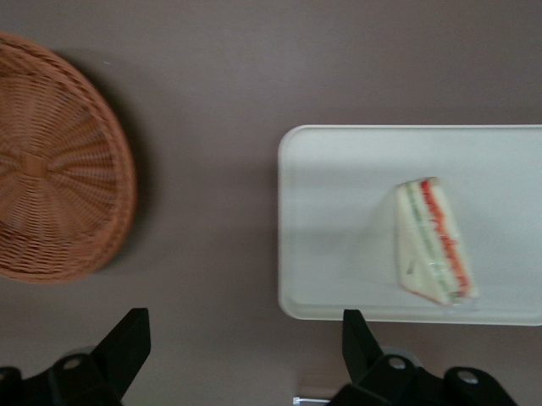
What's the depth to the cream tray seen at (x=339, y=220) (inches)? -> It's 16.6 inches away.
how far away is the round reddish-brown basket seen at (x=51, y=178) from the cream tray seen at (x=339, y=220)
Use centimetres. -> Roughly 37.3 centimetres.
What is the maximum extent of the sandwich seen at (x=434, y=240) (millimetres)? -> It's 148 millimetres long.
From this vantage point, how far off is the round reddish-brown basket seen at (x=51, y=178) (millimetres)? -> The round reddish-brown basket seen at (x=51, y=178) sits about 418 millimetres away.
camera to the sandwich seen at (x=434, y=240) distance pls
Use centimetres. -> I'd say 35.2 centimetres.
